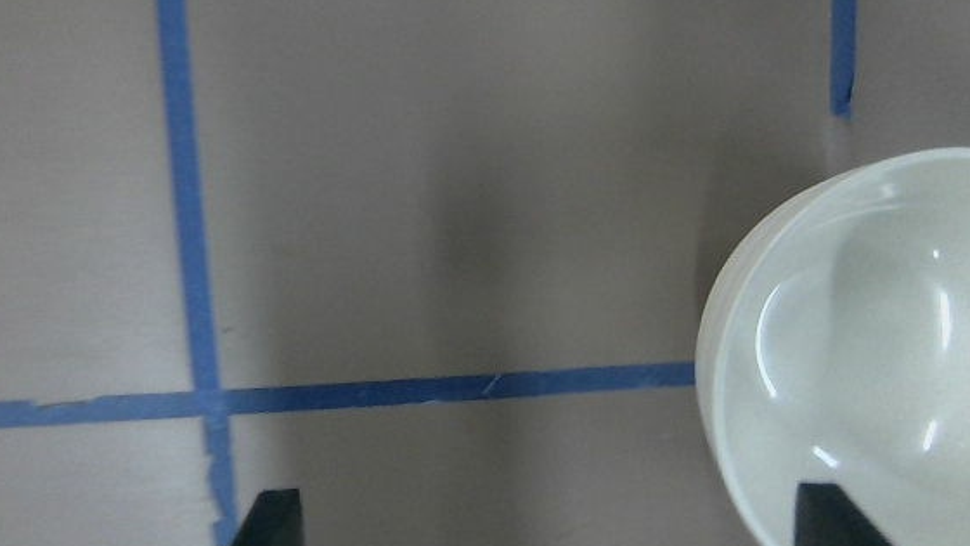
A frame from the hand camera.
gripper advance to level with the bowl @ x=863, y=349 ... 15.9 cm
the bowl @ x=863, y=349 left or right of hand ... right
